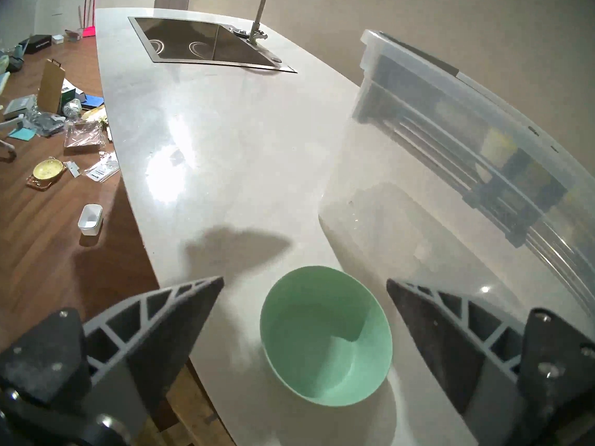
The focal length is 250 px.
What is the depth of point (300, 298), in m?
0.25
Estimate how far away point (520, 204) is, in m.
0.17
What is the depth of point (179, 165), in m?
0.34
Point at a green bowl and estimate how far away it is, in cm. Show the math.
Location: (325, 334)
Edges: (268, 360), (383, 312)
Apparent span = √((383 - 268)² + (360 - 312)²) = 125 px
True span ≈ 11.4 cm
Distance = focal length · true span / apparent span = 250 · 11.4 / 125 = 22.8 cm
